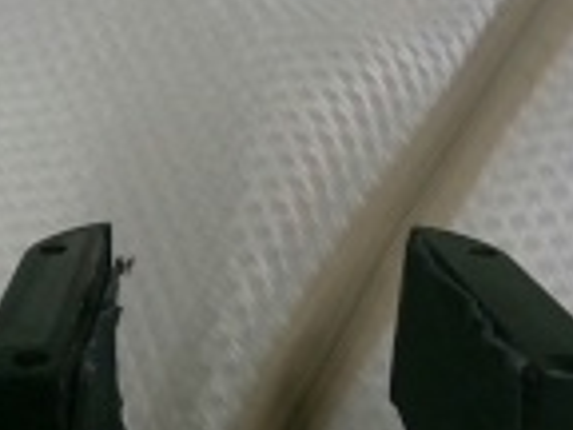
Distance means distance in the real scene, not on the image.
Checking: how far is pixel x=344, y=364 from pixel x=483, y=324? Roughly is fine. roughly 49 mm
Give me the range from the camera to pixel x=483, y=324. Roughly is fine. roughly 85 mm
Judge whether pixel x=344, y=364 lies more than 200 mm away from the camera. no
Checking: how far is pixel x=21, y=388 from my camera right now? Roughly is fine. roughly 71 mm
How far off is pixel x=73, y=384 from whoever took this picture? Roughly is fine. roughly 75 mm
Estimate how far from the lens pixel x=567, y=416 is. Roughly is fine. roughly 75 mm
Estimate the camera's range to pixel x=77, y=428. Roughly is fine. roughly 76 mm
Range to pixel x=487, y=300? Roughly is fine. roughly 88 mm
